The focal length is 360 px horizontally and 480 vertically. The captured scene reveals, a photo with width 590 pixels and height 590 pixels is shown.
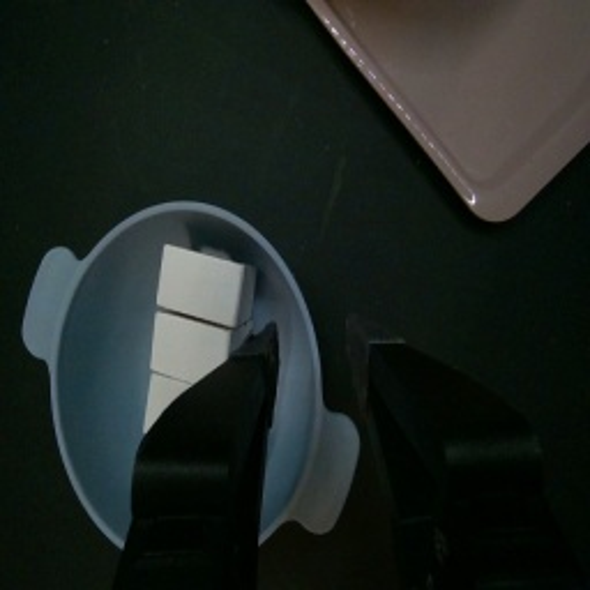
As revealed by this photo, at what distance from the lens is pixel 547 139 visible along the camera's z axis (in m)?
0.169

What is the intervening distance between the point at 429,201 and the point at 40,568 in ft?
0.819

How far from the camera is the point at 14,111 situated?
7.85 inches

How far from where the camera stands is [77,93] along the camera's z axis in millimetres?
196

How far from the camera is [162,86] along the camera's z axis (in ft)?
0.626

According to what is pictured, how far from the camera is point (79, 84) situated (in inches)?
7.70

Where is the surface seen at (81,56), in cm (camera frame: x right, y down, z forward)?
(-11.8, -9.7, 19.6)

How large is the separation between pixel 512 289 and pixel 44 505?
0.256 meters

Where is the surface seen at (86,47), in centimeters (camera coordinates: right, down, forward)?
(-11.5, -10.1, 19.6)

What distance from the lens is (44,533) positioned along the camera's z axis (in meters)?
0.193

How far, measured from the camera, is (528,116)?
170 mm

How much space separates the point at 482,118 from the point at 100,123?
19.7 centimetres

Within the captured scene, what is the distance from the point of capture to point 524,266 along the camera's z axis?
0.560 ft

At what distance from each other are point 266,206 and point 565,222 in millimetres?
144

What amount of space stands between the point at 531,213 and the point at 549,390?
6.3 cm

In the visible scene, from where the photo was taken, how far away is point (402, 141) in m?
0.178

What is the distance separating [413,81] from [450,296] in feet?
0.264

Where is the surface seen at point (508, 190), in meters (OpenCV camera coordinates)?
(0.100, -0.036, 0.169)
